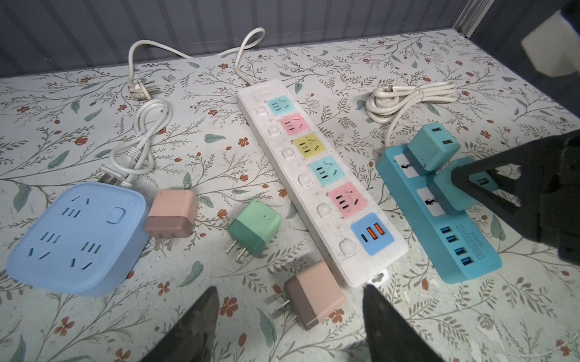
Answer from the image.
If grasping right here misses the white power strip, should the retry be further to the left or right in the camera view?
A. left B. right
B
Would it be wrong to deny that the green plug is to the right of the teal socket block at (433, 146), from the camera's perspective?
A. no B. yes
A
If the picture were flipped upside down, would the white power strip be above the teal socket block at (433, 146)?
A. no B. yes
B
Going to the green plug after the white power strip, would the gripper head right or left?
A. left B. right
A
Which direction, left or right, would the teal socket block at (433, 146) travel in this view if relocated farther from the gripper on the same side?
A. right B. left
A
